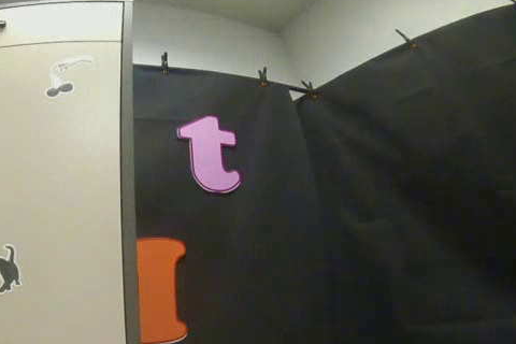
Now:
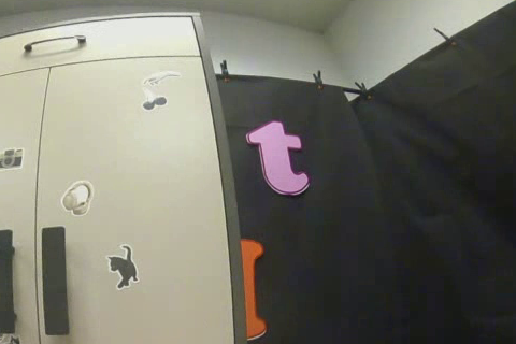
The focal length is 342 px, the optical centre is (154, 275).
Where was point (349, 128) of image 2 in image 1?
[289, 126]
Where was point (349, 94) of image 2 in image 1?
[295, 92]
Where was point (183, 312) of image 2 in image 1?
[69, 320]
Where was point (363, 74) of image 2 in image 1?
[313, 74]
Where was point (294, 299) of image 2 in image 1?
[216, 301]
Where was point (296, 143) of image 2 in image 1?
[230, 139]
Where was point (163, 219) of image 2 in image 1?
[52, 217]
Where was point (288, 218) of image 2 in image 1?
[215, 217]
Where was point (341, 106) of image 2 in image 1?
[284, 105]
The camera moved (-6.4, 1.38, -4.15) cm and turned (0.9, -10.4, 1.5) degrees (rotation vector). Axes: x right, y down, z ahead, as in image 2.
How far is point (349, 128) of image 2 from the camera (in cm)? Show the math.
Same point in image 1: (289, 126)
Lens distortion: too large to triangulate
Depth: about 96.5 cm
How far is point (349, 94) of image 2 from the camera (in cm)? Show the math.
Same point in image 1: (295, 92)
Lens distortion: too large to triangulate
Depth: about 100.6 cm
